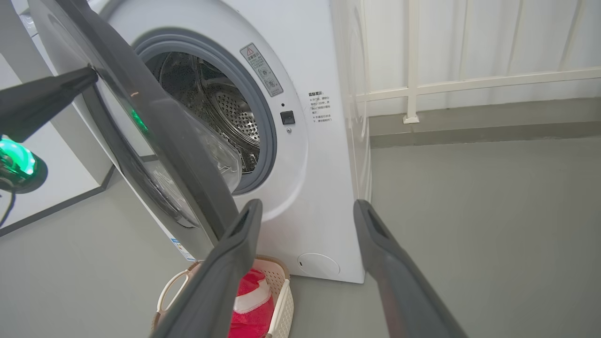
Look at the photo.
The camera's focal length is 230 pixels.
The spot at pixel (381, 21) — depth?
(A) 1481 mm
(B) 918 mm
(C) 569 mm
=> B
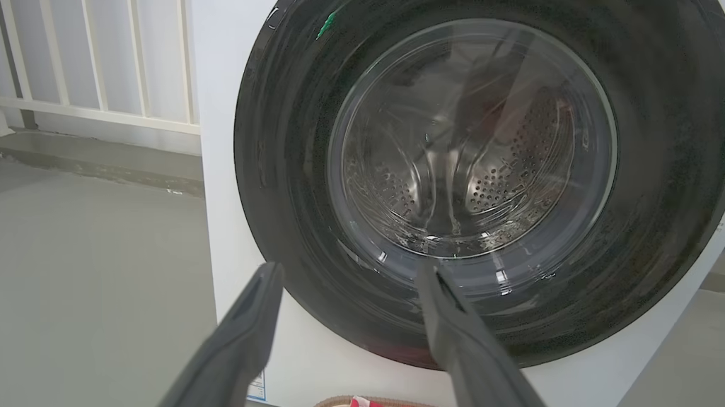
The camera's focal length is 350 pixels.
The spot at pixel (303, 57) — depth?
(A) 298 mm
(B) 144 mm
(C) 617 mm
=> A
